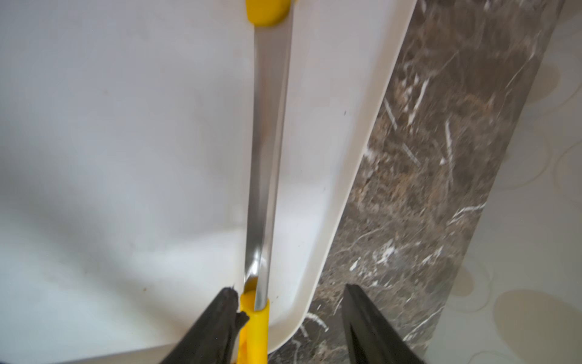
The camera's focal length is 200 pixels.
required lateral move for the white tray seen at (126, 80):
left
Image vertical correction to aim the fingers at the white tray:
up
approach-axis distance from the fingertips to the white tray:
3.2 centimetres
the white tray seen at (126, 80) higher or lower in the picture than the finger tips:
higher
